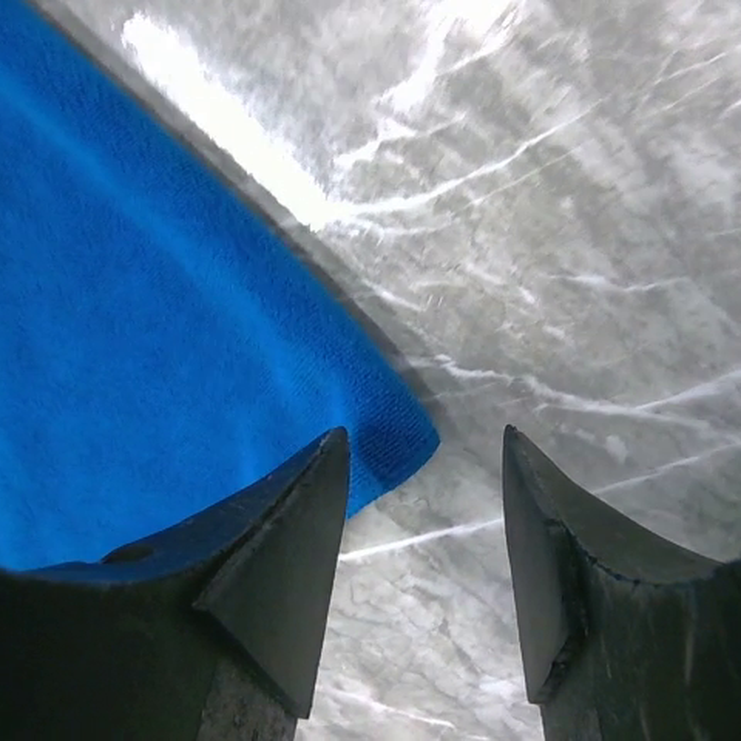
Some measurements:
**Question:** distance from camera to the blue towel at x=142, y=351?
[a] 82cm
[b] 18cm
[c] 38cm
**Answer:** b

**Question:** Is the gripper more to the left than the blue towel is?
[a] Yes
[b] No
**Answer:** b

